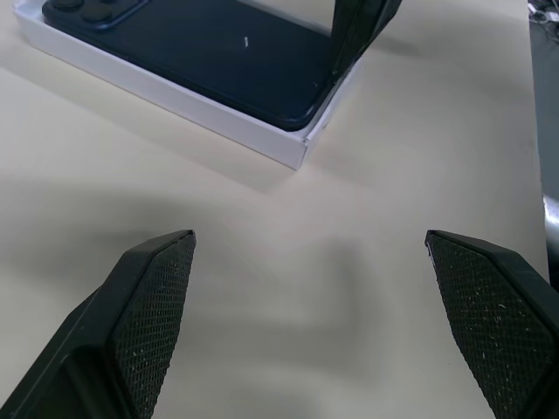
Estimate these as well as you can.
- sensor-to-white box at (218,121) distance: 0.168 m
- range to the spot at pixel (286,172): 0.167 m
- the spot at pixel (202,175) minus the spot at pixel (289,375) depth: 0.045 m
- the spot at pixel (527,344) camera range: 0.062 m
